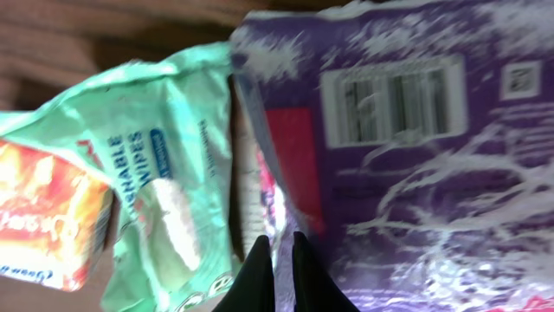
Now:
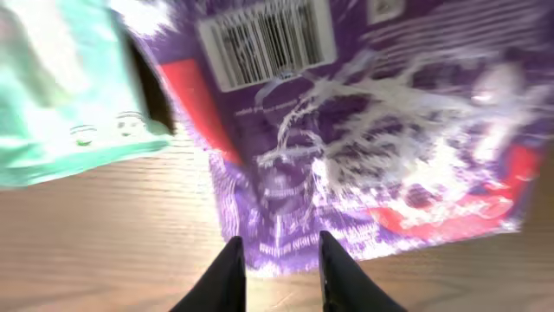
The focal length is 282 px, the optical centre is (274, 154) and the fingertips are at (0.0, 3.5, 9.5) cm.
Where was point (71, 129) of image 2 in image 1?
[183, 298]
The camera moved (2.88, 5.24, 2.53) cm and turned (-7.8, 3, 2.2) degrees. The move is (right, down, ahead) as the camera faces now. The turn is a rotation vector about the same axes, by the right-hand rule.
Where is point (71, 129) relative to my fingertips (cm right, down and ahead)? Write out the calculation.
In image 1: (183, 298)
Lens distortion: small
Without the rotation = (183, 298) rotated by (7.8, -3, -2.2) degrees = (177, 258)
Parallax in y = 258 - 129 = 129 px
Pixels from centre = 258 - 154 = 104 px
Depth = (focal length × move down - pixels from centre × move ahead) / parallax = (282 × 5.24 - 104 × 2.53) / 129 = (1477.68 - 263.12) / 129 = 1214.56 / 129 = 9.4 cm
Right of the camera = (x - centre x) × depth / focal length = (71 - 274) × 9.4 / 282 = -6.8 cm
Down from the camera = (y - centre y) × depth / focal length = (129 - 154) × 9.4 / 282 = -0.8 cm
From the fingertips = (right, down, depth) - fingertips = (-6.8, -0.8, 9.4) - (0.0, 3.5, 9.5) = (-6.8, -4.3, -0.1) cm
Is that point where the fingertips would close? no
